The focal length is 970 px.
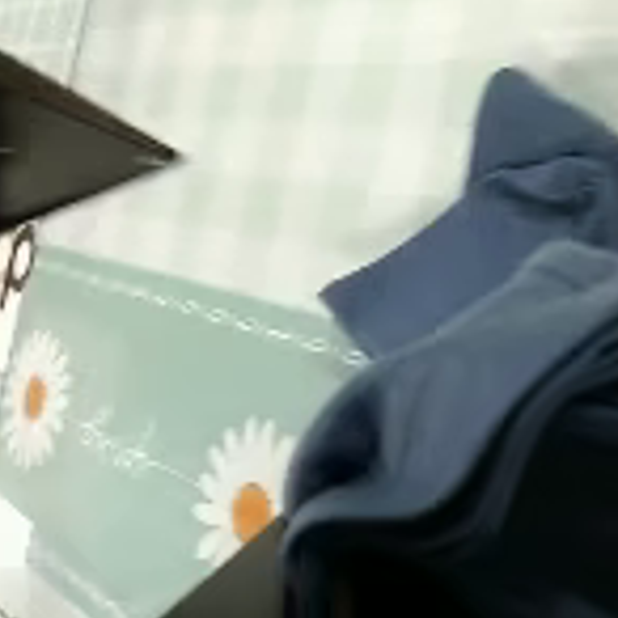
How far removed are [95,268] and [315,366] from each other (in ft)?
0.945

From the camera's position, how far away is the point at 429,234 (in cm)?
52.2

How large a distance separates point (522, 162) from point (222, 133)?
27.3cm

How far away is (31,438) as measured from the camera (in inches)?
32.70

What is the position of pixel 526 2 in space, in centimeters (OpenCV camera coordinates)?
(11.2, -15.7, 50.6)

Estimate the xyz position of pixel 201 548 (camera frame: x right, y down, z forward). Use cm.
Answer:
(-7.1, 15.7, 62.9)

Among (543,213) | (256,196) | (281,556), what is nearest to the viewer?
(281,556)

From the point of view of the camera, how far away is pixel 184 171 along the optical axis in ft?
2.365

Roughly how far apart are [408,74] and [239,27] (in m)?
0.183

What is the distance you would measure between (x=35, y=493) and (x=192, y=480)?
22.2 centimetres

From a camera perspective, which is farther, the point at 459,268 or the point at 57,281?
the point at 57,281

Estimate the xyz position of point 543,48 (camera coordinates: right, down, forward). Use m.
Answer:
(0.118, -0.130, 0.493)

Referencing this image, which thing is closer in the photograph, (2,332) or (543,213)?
(543,213)

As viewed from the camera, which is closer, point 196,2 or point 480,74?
point 480,74

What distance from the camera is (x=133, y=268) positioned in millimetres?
751

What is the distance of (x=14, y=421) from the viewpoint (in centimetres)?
85.9

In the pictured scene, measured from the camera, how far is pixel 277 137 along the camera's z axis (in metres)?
0.644

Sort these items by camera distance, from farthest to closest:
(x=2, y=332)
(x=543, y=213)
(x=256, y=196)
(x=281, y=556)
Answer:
(x=2, y=332) → (x=256, y=196) → (x=543, y=213) → (x=281, y=556)

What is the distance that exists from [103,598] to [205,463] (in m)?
0.151

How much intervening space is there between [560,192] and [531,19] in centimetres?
10.1

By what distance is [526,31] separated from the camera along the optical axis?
0.503 m

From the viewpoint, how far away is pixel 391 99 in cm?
56.9

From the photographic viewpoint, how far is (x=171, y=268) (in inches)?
28.01
